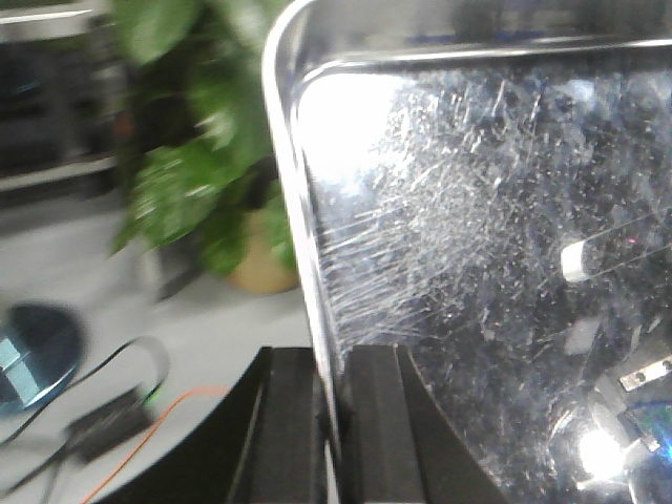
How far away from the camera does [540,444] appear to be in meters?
0.173

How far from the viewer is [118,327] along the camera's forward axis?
4.381 feet

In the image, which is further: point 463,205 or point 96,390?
point 96,390

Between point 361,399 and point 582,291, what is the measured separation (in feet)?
0.405

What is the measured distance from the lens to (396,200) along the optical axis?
16.1 cm

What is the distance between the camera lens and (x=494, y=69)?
179mm

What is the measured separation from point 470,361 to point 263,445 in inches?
3.94

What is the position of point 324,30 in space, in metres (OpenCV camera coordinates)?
(0.000, -0.060, 0.158)

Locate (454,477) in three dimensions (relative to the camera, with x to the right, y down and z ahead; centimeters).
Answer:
(1.9, 3.6, 7.5)

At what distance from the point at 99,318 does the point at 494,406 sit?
136.5 centimetres

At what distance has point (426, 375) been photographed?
6.73 inches

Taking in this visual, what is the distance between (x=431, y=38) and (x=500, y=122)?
3.8cm

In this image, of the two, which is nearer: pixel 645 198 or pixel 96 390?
pixel 645 198

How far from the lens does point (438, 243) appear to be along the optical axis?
0.162m

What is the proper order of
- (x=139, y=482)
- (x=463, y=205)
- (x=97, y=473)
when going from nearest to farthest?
(x=139, y=482), (x=463, y=205), (x=97, y=473)

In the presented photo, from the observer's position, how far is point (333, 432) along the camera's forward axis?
0.331ft

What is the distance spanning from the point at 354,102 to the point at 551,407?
0.121 metres

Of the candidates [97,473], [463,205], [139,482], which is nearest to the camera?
[139,482]

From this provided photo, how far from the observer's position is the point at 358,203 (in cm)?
15.9

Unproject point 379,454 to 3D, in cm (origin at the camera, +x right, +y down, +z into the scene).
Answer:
(0.9, 3.5, 8.1)

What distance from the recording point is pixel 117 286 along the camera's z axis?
141.1cm

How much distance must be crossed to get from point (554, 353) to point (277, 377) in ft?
0.385

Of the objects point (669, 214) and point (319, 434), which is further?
point (669, 214)
